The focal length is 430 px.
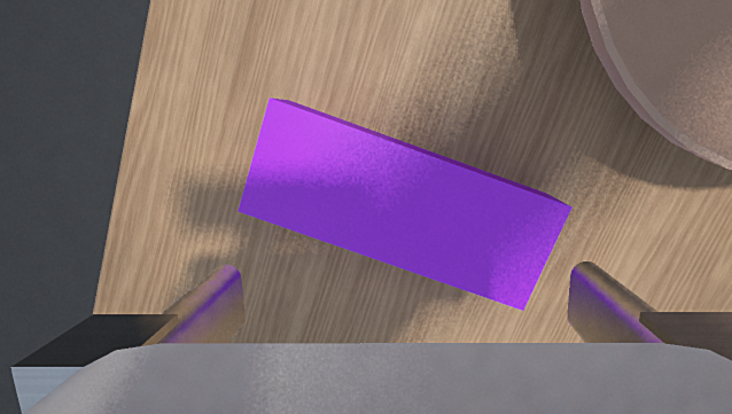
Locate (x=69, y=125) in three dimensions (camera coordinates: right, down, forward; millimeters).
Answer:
(-682, -187, 1030)

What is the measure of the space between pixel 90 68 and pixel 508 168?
1.074m

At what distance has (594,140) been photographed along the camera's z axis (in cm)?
22.0

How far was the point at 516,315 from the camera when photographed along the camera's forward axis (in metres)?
0.245

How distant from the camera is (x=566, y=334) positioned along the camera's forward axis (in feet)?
0.802

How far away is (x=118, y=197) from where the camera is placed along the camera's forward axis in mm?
250

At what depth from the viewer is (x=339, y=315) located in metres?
0.254

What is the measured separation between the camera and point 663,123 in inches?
6.19

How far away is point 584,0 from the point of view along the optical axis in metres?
0.158

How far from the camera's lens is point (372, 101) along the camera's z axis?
226mm

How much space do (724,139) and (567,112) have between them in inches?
2.67

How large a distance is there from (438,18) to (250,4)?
9.5cm

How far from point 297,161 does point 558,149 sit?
0.445 feet

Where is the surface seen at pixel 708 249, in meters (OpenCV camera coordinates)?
(0.189, 0.024, 0.227)

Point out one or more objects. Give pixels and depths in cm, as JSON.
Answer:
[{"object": "block", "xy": [400, 203], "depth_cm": 20.1}]
